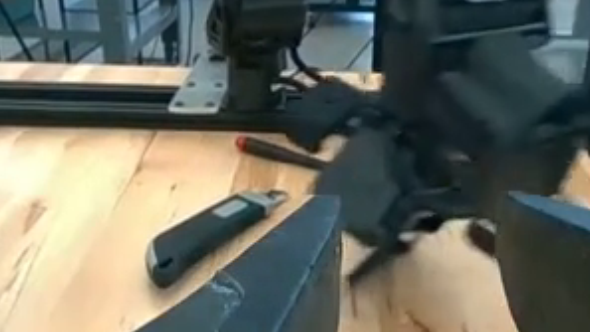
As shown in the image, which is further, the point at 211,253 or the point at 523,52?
the point at 211,253

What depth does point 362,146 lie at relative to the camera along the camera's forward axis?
39.5 centimetres

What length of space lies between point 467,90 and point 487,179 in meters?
0.04

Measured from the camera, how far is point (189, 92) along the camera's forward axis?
705 mm

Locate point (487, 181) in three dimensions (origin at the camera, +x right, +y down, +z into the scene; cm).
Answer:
(9.1, 0.7, 29.6)

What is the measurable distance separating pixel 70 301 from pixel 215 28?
314mm

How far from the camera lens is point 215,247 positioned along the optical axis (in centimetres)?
48.3

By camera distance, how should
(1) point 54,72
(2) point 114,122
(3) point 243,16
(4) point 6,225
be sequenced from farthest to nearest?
(1) point 54,72, (2) point 114,122, (3) point 243,16, (4) point 6,225

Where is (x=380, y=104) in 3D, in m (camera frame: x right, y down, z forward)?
(0.052, -0.038, 0.385)

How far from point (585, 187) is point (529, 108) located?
330 mm

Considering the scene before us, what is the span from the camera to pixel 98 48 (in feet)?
8.55

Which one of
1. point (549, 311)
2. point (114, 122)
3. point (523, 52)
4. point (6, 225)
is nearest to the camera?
point (549, 311)

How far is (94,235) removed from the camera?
1.689 feet

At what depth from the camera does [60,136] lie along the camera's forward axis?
66.4cm

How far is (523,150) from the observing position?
0.28m

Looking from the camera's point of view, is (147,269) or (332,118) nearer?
(147,269)

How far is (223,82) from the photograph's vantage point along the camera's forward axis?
723 millimetres

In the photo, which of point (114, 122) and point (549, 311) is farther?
point (114, 122)

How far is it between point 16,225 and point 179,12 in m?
2.27

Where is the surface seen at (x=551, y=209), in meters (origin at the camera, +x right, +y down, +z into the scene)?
(0.038, 0.006, 0.092)

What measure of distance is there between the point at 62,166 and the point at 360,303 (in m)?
0.32

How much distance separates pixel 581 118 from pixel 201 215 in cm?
29.6

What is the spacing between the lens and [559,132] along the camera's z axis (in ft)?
0.93
